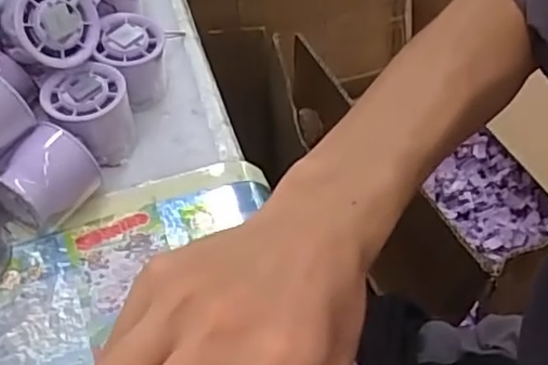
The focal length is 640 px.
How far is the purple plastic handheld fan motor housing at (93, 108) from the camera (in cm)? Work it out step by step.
Edges: (101, 62), (101, 166)
Real size ≈ 7.6 cm
Apparent size = 166 − 62 = 104 px
Distance from the camera = focal length × real size / apparent size = 640 × 7.6 / 104 = 46.8 cm
